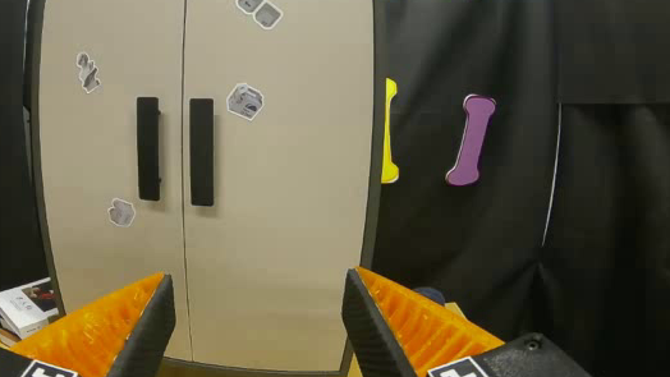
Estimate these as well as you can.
more distant of the surface at [476, 226] / the surface at [3, 79]: The surface at [476, 226]
the surface at [476, 226] to the surface at [349, 55] dist: 0.237 metres
point-to-point distance the surface at [14, 262]–the surface at [3, 79]: 0.165 metres
Euclidean distance the surface at [316, 327] to the surface at [19, 145]: 0.258 metres
